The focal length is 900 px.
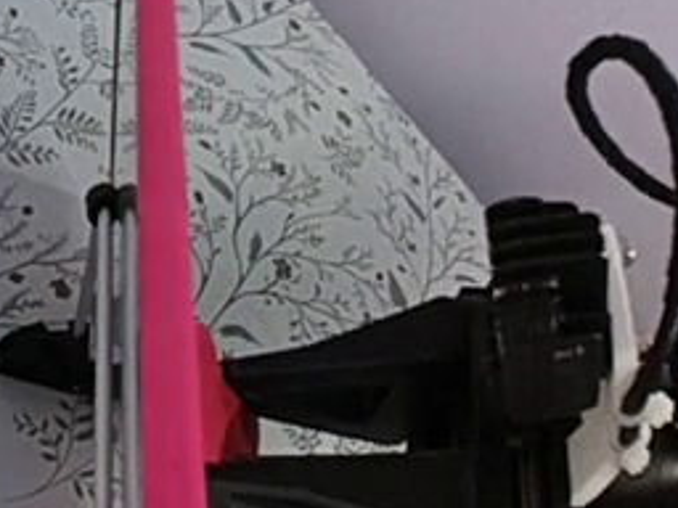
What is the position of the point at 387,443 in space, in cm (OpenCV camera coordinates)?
(1.7, 6.2, 29.1)

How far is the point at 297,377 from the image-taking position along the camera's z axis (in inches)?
9.93

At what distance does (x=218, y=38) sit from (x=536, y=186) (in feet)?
1.14

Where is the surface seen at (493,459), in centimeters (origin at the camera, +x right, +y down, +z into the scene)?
(4.1, 5.4, 23.4)

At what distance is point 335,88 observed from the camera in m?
0.75

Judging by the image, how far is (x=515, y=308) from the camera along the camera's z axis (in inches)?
7.12

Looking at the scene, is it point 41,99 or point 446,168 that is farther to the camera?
point 446,168

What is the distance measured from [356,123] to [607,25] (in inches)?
9.79

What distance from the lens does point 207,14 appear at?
2.225 feet

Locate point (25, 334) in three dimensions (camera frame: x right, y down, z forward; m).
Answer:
(-0.139, 0.039, 0.387)

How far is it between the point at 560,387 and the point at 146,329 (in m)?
0.12

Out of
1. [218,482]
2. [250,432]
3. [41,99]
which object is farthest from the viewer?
[41,99]

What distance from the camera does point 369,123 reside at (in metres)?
0.75

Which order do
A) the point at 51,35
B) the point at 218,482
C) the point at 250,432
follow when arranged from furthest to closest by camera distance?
1. the point at 51,35
2. the point at 250,432
3. the point at 218,482

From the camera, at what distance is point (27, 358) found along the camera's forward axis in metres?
0.38

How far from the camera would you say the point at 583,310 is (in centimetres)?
17.9

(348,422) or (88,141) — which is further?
(88,141)

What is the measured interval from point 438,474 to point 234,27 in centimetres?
52.8

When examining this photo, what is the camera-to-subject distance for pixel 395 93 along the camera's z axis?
0.87 meters

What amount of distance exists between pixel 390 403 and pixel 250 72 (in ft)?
1.46

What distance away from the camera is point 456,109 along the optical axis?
0.85 metres

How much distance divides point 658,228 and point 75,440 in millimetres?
596
